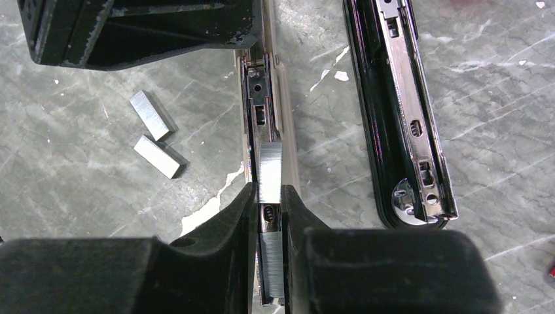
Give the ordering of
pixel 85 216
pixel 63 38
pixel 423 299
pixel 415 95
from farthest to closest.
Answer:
pixel 85 216, pixel 415 95, pixel 63 38, pixel 423 299

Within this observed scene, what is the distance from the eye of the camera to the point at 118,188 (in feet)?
0.659

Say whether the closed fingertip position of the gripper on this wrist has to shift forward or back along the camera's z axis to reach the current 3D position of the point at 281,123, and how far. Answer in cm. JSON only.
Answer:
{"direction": "forward", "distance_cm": 2.2}

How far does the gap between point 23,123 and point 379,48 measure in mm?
258

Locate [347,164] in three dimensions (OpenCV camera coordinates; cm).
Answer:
(4.1, 0.6, 17.9)

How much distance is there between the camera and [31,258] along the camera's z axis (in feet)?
0.107

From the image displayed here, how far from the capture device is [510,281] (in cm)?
16.4

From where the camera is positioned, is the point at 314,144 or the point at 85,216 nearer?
the point at 314,144

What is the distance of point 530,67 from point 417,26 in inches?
2.71

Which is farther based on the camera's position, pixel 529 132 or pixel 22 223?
pixel 22 223

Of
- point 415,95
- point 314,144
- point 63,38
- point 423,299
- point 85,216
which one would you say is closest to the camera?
point 423,299

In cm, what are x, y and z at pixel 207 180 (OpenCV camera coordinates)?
(-5.1, 1.7, 19.2)

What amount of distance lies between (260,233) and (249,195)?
36 millimetres

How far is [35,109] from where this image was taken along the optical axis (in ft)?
0.696

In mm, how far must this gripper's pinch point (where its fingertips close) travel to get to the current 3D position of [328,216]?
50

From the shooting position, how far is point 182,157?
0.638ft

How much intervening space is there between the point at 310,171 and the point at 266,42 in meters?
0.083

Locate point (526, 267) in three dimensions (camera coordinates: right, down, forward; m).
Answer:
(0.142, 0.065, 0.163)

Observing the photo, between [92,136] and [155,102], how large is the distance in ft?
0.180

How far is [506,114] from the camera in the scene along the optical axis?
0.167 m

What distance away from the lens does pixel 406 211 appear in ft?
0.536

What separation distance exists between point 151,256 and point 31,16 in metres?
0.075

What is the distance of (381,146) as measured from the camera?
0.548ft

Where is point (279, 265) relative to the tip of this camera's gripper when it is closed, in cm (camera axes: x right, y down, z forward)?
(0.4, 4.1, 0.5)

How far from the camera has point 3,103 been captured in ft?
0.709

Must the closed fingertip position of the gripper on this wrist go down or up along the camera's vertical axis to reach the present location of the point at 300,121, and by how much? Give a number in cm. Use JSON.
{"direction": "up", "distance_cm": 4.1}
